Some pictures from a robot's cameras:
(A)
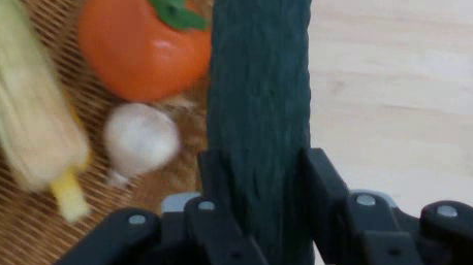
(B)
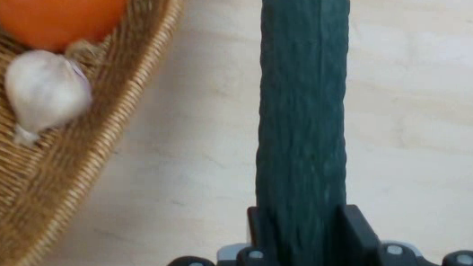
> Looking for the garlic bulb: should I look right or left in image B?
left
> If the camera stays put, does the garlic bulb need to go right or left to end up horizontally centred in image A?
right
